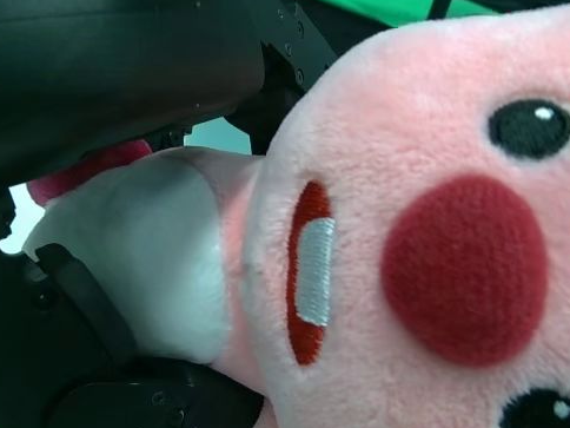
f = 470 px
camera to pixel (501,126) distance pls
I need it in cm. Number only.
6.9

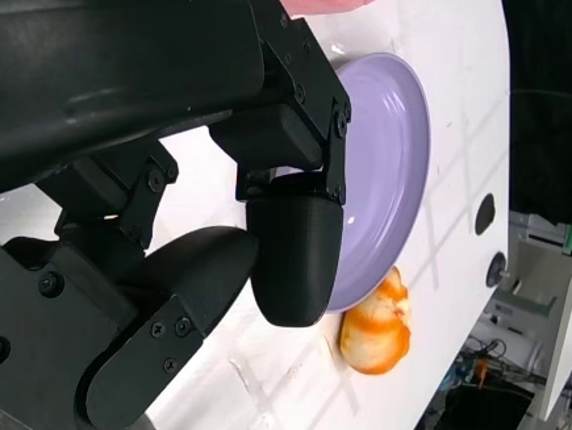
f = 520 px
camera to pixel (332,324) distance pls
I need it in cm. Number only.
47.2

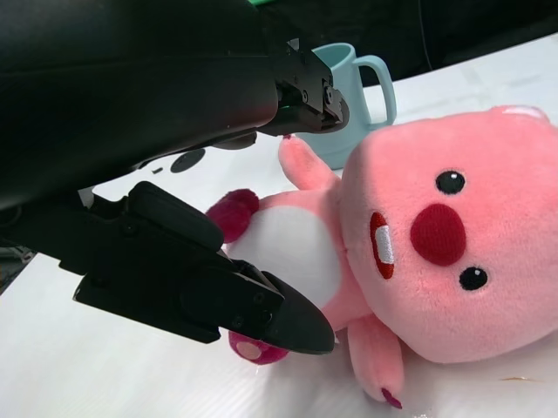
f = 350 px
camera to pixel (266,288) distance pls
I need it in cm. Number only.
9.6

